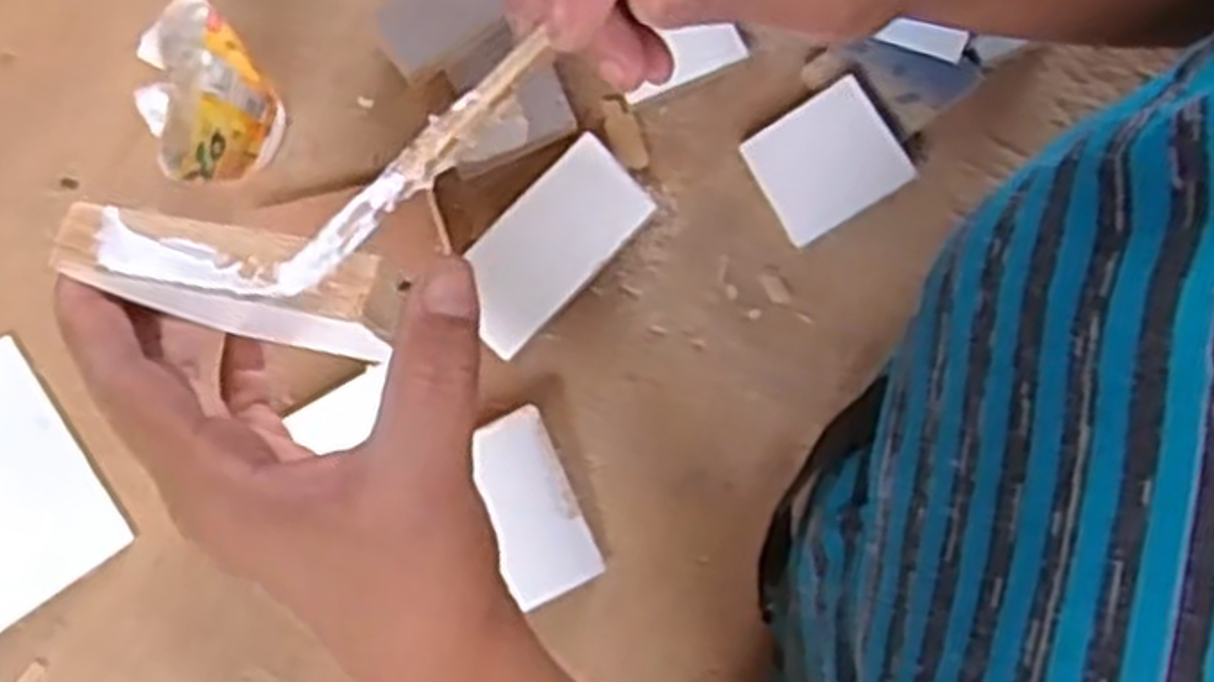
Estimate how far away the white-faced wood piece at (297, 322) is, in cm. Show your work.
Opposite edges: (54, 242), (399, 310)
Physical span ≈ 8.5 cm
Span in pixels = √((399 − 54)² + (310 − 242)²) = 352 px
Focal length ≈ 1220 px
Depth = focal length × physical span / span in pixels = 1220 × 8.5 / 352 = 29.5 cm
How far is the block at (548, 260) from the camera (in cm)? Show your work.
Opposite edges: (480, 335), (636, 179)
Physical span ≈ 9.0 cm
Span in pixels = √((636 − 480)² + (335 − 179)²) = 221 px
Depth = focal length × physical span / span in pixels = 1220 × 9.0 / 221 = 49.7 cm
